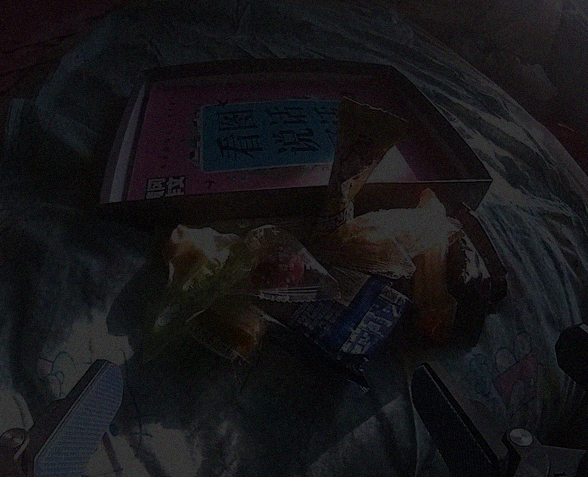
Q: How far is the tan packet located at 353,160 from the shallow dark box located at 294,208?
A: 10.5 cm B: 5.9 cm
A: B
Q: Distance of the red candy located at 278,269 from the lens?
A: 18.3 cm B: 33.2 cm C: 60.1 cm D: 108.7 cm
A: A
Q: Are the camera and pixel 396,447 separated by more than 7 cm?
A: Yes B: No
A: A
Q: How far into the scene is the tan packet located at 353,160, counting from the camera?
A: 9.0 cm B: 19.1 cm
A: B
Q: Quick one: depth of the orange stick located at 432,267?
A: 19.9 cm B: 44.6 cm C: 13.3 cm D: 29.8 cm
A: A
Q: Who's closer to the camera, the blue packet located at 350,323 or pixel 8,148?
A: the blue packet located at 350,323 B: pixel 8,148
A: A
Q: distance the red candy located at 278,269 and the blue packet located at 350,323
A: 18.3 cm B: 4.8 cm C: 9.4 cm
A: B
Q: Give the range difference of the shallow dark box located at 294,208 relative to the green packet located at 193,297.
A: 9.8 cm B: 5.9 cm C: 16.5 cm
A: B
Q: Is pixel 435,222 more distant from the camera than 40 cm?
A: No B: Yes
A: A
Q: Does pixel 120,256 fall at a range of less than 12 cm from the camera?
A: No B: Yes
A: A
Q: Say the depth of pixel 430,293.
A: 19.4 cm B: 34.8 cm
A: A
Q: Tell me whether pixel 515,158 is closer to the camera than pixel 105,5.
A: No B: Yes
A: B
